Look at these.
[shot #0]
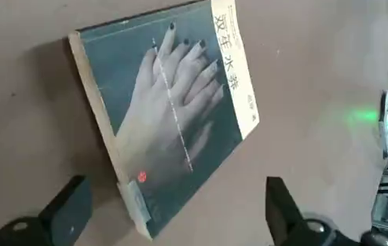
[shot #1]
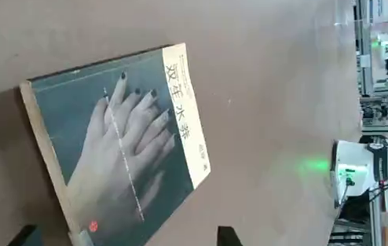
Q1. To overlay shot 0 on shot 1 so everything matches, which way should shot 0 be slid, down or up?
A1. Down

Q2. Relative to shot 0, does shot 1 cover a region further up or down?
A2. Up

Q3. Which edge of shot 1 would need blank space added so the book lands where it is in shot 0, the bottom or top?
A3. Bottom

